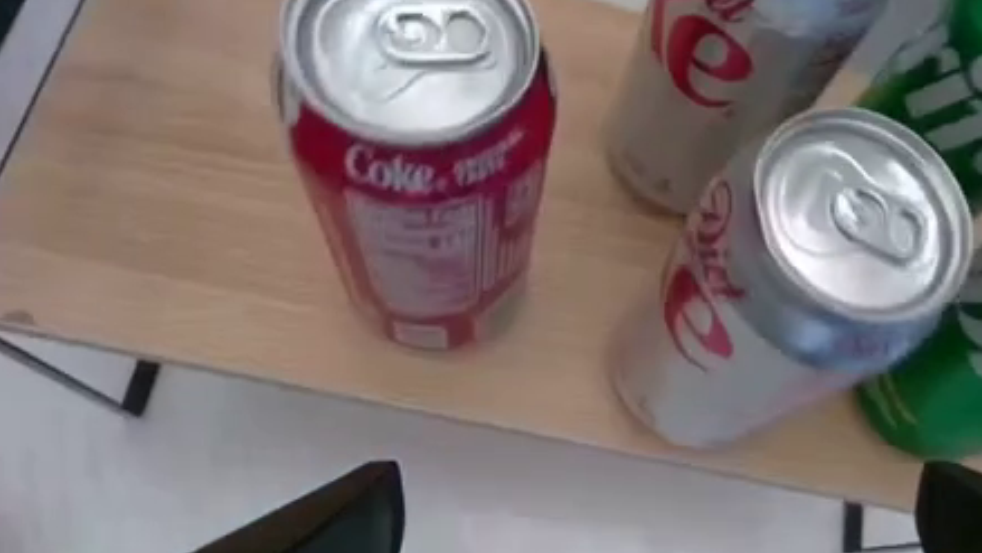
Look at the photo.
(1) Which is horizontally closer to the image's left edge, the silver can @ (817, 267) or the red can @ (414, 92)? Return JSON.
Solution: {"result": "the red can"}
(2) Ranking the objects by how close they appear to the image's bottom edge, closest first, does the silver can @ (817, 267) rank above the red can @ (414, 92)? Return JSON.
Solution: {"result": "yes"}
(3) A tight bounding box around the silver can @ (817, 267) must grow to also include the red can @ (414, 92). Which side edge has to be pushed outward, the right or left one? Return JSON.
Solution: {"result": "left"}
